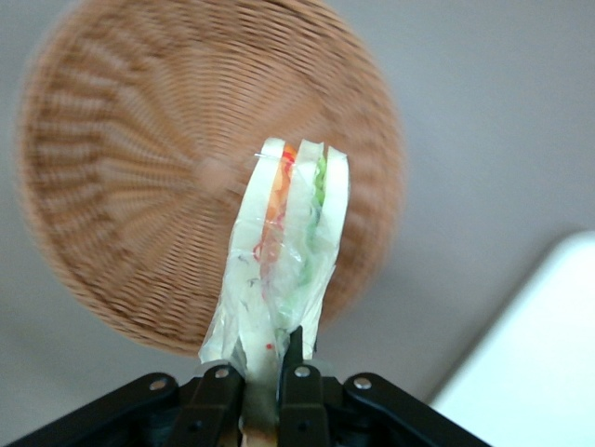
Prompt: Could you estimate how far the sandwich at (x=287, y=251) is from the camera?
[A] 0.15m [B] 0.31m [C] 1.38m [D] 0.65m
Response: [A] 0.15m

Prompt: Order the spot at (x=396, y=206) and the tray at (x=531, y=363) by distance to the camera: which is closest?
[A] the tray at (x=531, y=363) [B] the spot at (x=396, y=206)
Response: [B] the spot at (x=396, y=206)

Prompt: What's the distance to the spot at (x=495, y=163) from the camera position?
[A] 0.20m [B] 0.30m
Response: [B] 0.30m

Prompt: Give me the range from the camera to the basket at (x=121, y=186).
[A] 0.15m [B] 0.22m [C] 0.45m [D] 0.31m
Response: [D] 0.31m

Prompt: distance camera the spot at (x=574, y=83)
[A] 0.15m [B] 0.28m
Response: [B] 0.28m

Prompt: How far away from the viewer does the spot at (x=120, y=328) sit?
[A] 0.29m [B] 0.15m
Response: [A] 0.29m

